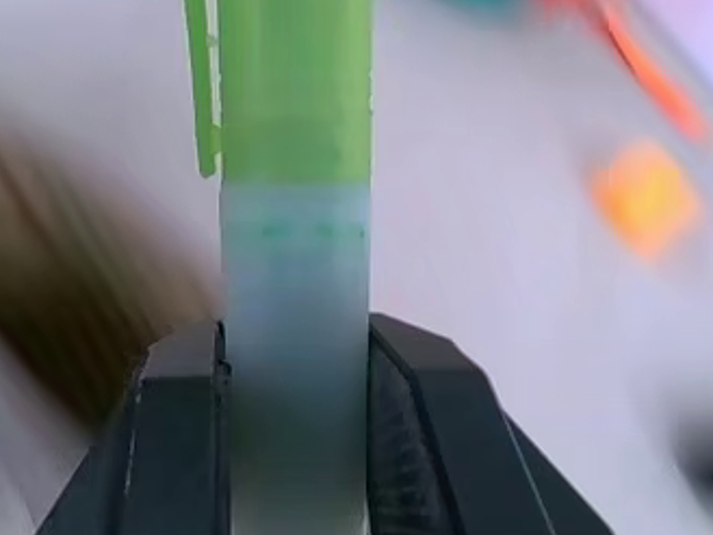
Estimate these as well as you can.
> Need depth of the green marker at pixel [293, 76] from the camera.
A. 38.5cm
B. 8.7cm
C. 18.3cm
B.
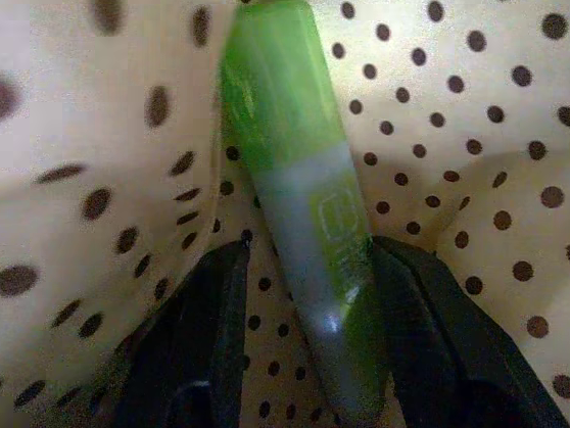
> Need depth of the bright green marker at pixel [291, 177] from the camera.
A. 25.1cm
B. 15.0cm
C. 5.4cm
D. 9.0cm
D.
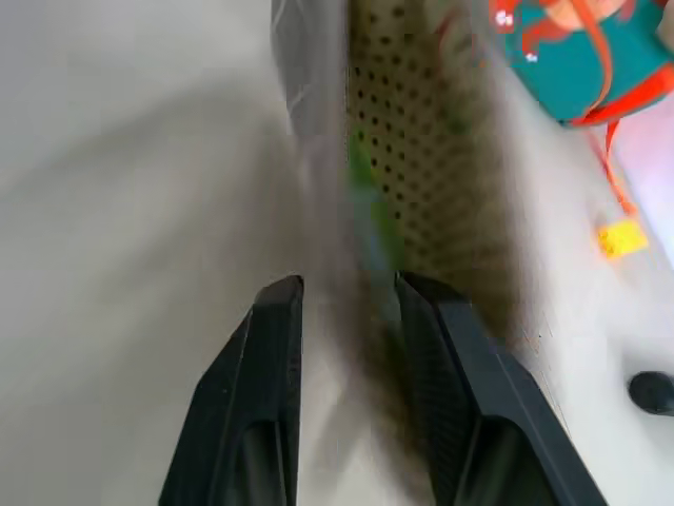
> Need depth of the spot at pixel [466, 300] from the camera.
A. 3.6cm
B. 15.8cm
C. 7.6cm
C.
